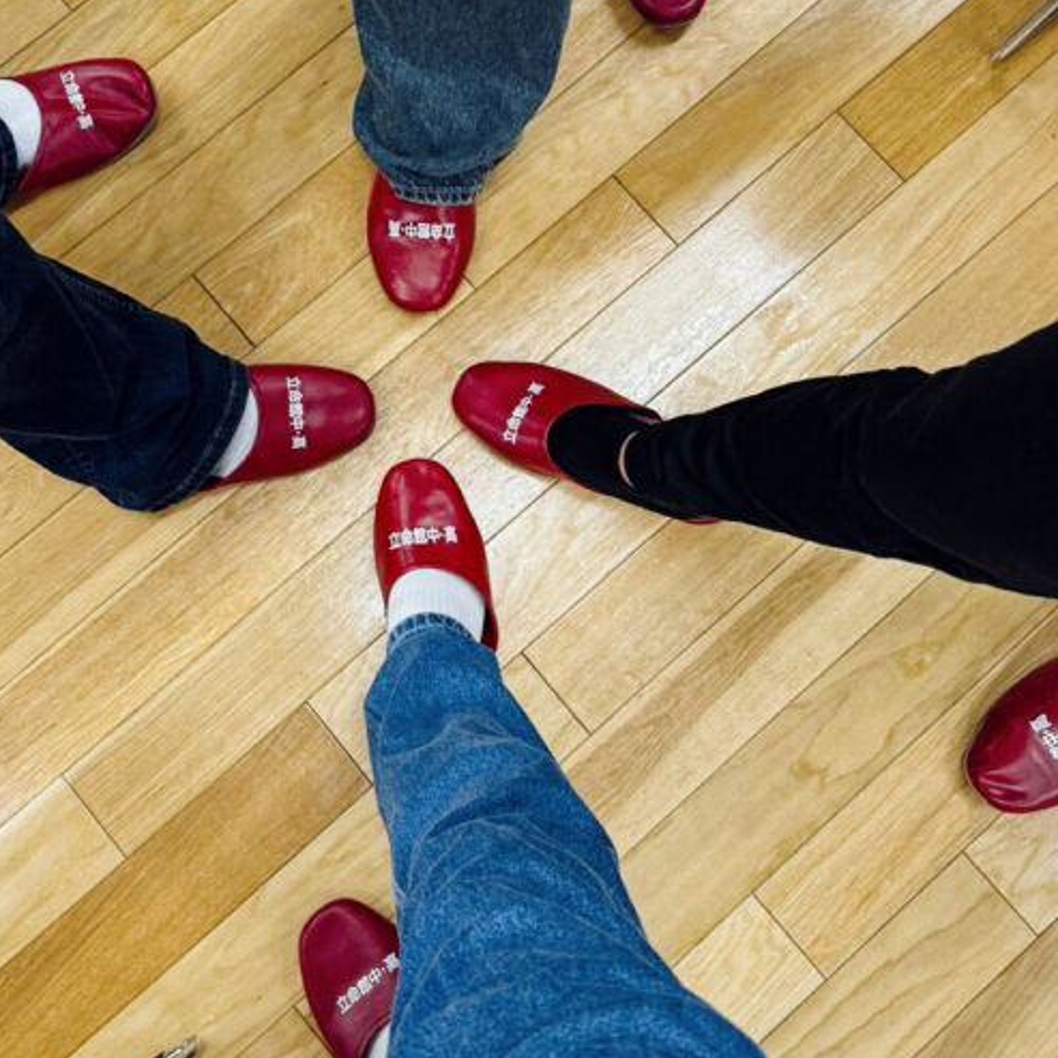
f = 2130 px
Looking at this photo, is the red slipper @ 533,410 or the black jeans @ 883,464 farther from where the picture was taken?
The red slipper
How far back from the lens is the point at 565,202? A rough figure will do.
Approx. 1.9 m
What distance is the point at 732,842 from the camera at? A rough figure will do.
Approx. 1.8 m
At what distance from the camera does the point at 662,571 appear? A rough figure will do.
Approx. 1.8 m
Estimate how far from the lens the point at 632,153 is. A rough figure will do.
Approx. 1.9 m
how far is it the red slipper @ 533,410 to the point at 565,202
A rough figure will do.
Approx. 0.2 m
